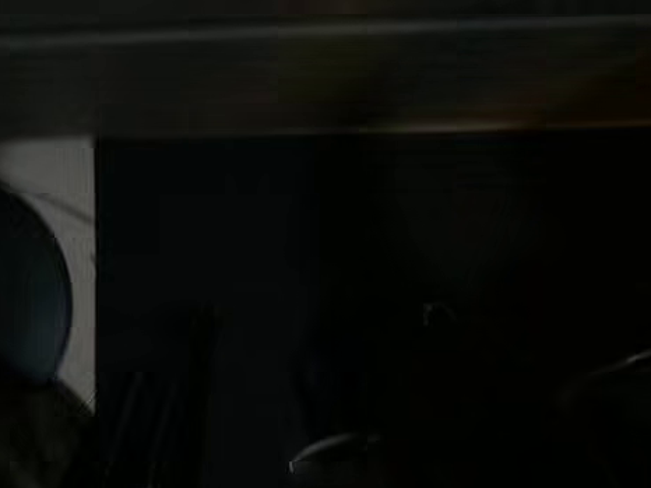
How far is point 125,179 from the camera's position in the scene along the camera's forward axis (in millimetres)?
625

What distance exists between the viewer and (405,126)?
24.31 inches

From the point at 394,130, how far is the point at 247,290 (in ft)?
0.780

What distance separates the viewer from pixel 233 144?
24.84 inches

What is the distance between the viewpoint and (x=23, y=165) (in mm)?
624

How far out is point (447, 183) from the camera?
0.641 m

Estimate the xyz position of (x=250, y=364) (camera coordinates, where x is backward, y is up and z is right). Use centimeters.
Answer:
(-61.5, -13.1, -8.2)

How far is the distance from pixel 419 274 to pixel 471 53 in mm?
270

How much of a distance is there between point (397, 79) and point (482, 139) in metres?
0.216

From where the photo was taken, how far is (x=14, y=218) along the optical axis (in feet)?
2.024

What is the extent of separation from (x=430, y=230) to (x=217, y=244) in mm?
235

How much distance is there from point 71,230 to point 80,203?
3.1cm

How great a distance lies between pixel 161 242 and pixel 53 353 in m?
0.168

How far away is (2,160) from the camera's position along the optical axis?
0.621 metres

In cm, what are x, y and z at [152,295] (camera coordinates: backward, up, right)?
(-61.7, -5.7, -19.1)

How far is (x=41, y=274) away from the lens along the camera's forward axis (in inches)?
24.10

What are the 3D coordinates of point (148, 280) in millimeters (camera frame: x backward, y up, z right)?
(-618, -40, -196)

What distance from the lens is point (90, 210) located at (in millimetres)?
627
